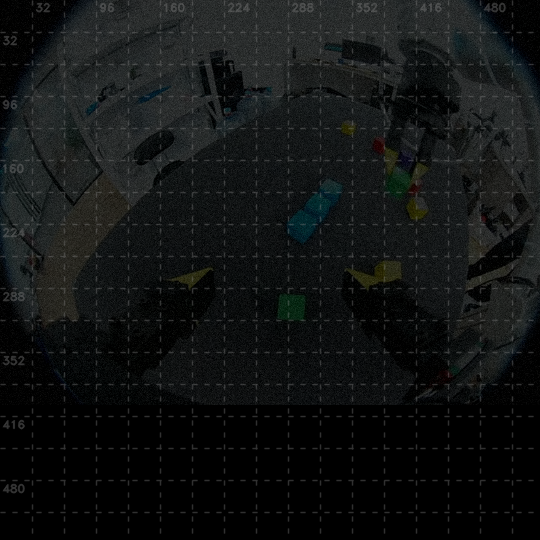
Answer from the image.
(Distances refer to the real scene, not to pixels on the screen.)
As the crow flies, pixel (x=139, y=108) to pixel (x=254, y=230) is fifty-seven inches.
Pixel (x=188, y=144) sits fifty-seven inches from the camera.
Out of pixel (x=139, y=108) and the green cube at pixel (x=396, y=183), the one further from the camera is pixel (x=139, y=108).
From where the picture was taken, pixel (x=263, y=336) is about seven inches away.
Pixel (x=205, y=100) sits fifty inches from the camera.
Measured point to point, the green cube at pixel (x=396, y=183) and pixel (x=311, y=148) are nine inches apart.
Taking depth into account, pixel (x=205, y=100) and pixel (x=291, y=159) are fifty-four inches apart.
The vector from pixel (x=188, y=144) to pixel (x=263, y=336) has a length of sixty-six inches.
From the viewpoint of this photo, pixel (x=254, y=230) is eleven inches away.
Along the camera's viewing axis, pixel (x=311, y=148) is sixteen inches out.
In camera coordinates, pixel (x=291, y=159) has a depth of fifteen inches.
